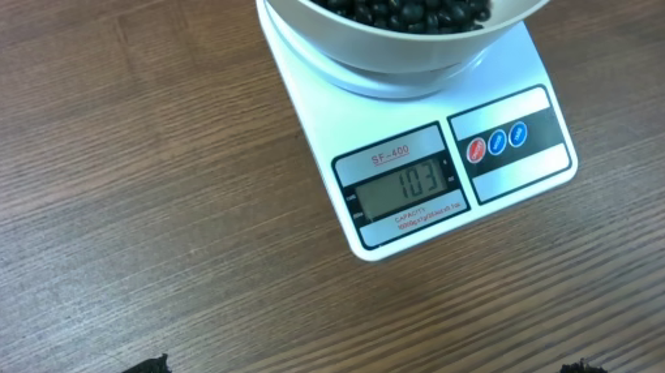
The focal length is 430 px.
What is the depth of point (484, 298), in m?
0.261
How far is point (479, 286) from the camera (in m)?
0.261
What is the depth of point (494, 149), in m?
0.252
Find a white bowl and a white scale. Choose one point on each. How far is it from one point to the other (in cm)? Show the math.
White bowl: at (373, 50), depth ≈ 17.6 cm
White scale: at (440, 144), depth ≈ 24.6 cm
Gap across the image ≈ 4.5 cm
Depth gap = 24.6 - 17.6 = 7.0 cm
Straight-line distance = sqrt(gap across the image^2 + depth gap^2) = sqrt(4.5^2 + 7.0^2) = 8.3 cm
